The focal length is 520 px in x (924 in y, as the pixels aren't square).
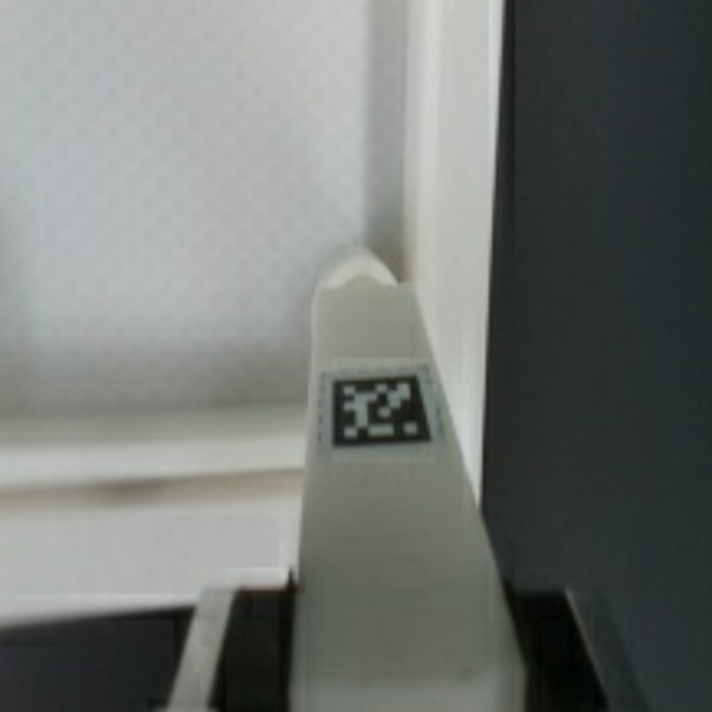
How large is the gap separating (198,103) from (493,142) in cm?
10.6

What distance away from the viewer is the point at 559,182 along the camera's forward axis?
0.691ft

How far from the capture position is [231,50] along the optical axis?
18.9 cm

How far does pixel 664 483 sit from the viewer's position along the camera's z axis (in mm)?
233

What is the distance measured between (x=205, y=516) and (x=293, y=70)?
3.77 inches

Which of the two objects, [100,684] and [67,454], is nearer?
[67,454]

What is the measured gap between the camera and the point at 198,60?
0.615 feet

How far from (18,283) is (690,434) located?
0.278 metres

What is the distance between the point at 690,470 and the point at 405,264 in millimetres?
145

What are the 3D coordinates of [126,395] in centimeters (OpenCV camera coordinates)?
(-8.7, 0.8, 19.8)

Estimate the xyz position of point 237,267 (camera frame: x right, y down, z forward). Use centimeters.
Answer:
(-4.5, -1.9, 19.8)

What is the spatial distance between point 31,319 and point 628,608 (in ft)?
0.847

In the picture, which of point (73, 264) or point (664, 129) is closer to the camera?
point (73, 264)

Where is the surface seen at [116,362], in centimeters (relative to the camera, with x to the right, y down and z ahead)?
(-8.9, 0.1, 19.6)

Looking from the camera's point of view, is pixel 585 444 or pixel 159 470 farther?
pixel 585 444

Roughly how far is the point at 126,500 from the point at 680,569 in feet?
0.782

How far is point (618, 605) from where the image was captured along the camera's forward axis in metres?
0.238

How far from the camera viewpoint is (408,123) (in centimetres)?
19.6

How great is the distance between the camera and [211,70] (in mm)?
188

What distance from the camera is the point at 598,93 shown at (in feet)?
0.685

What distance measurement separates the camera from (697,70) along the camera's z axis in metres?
0.213
